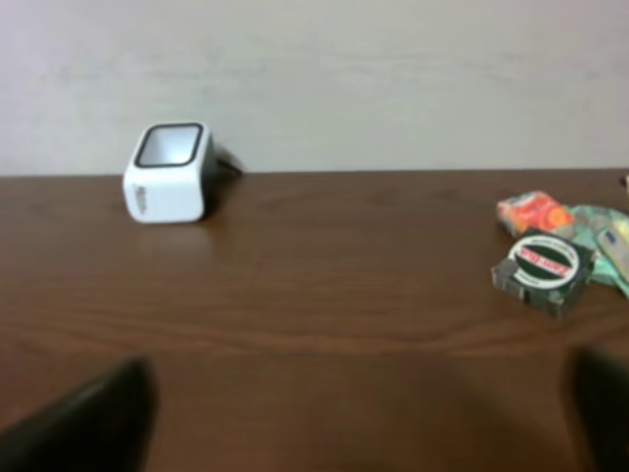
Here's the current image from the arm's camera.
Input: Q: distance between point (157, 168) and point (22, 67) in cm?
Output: 27.9 cm
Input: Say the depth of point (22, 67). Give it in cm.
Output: 60.2 cm
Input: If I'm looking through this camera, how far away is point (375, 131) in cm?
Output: 58.7 cm
